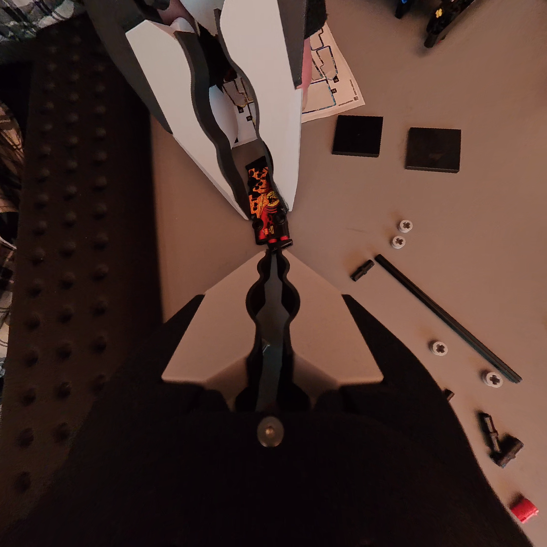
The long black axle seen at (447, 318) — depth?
13.0 centimetres or so.
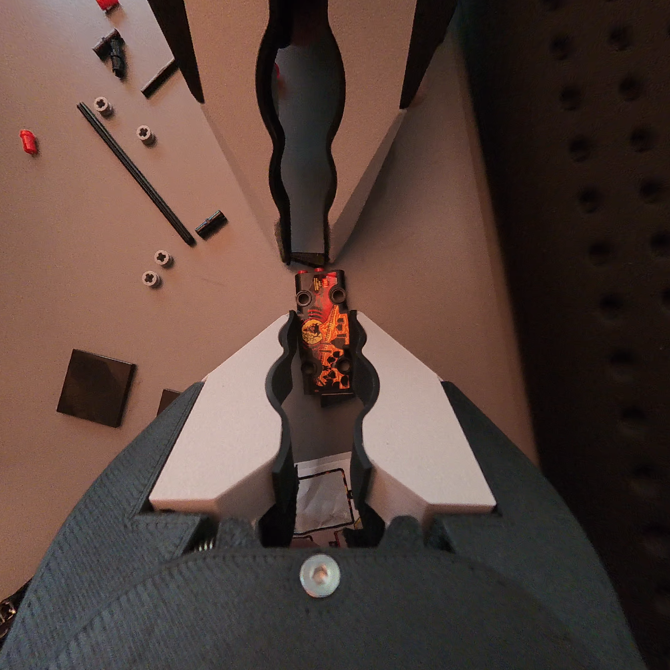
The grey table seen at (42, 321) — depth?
15.9 centimetres or so.
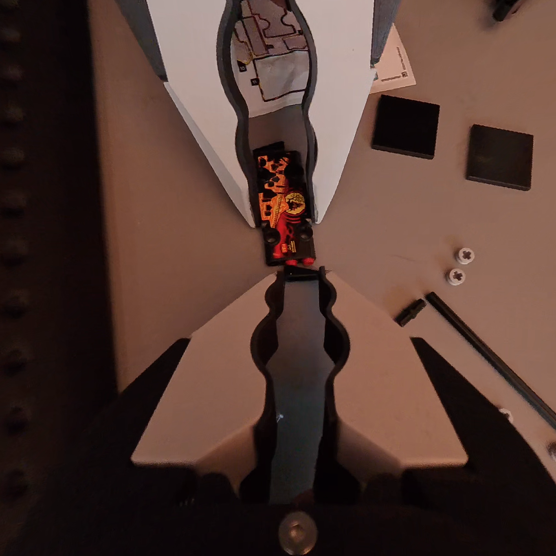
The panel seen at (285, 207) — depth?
15.9 centimetres or so.
